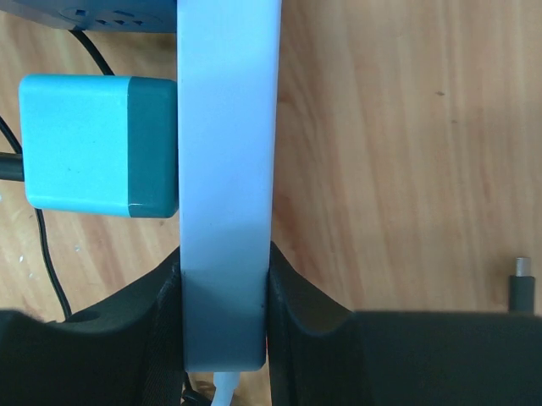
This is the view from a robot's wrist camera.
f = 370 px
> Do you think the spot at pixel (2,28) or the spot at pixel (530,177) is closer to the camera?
spot at pixel (530,177)
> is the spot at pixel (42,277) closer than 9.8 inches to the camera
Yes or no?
yes
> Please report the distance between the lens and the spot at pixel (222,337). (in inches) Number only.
4.4
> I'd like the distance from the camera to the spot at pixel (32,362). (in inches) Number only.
1.6
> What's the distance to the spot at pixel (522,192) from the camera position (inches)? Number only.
5.4
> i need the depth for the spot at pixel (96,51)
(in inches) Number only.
5.8
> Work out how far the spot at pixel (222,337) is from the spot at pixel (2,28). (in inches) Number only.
6.7
